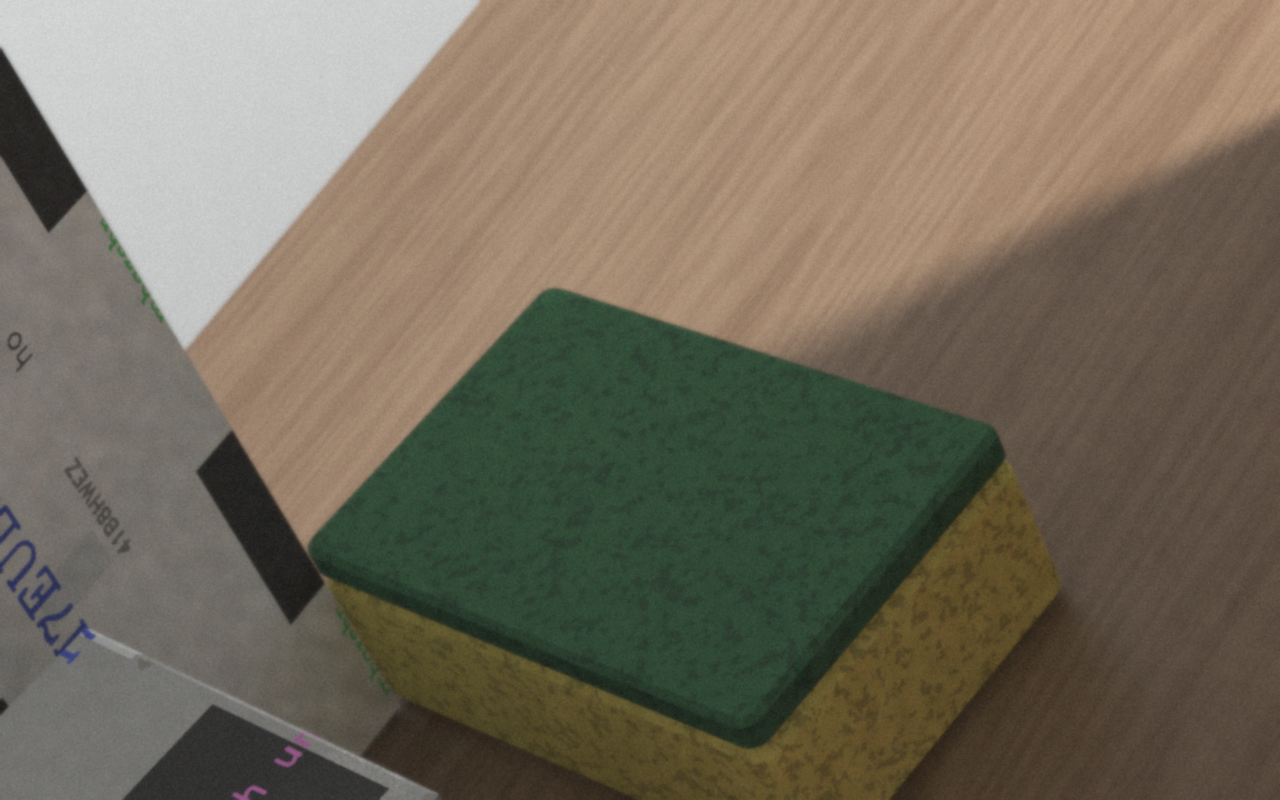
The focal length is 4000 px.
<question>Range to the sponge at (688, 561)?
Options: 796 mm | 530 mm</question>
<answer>530 mm</answer>
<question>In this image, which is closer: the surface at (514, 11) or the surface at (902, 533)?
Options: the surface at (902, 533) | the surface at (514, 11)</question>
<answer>the surface at (902, 533)</answer>
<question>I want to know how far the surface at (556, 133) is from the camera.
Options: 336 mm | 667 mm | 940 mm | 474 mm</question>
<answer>667 mm</answer>
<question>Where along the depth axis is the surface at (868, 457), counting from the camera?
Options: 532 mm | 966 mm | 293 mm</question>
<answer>532 mm</answer>
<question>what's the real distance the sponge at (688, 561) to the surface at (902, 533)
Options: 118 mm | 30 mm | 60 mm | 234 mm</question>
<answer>30 mm</answer>
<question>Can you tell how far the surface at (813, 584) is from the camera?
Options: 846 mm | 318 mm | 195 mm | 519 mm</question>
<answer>519 mm</answer>
